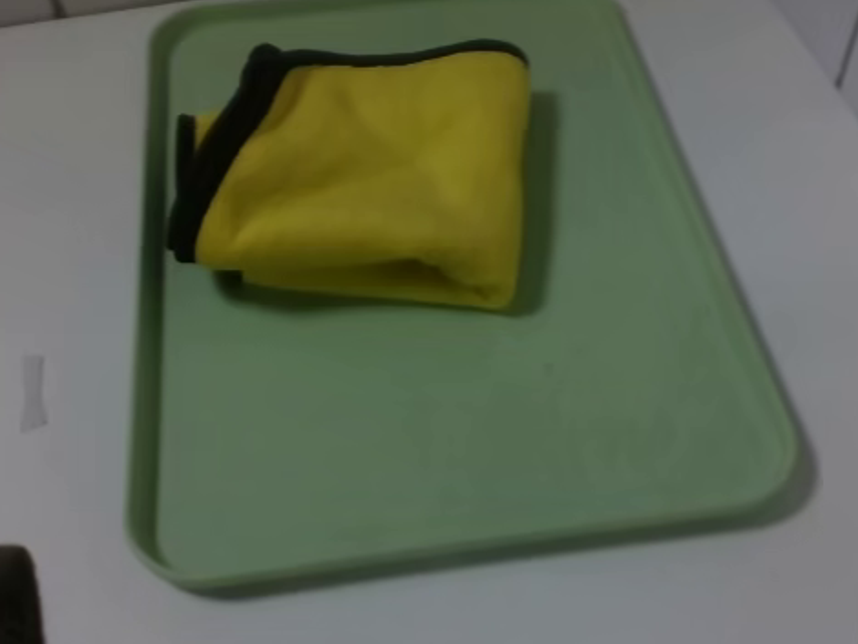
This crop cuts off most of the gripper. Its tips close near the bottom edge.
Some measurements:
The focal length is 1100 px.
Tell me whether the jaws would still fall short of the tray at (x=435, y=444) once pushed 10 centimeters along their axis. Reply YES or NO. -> YES
